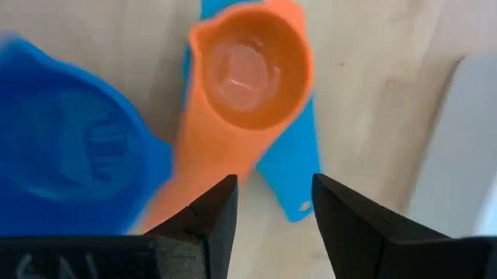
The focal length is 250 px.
forward reach from the jaw tips to the orange cup seen at (250, 74): 4.7 cm.
distance camera to the light blue cup seen at (291, 174): 17.5 cm.
claw alignment to the orange cup seen at (250, 74): Left 1.0 cm; up 4.2 cm.
the light blue cup seen at (291, 174) lateral position vs fingertips: Right 1.8 cm.
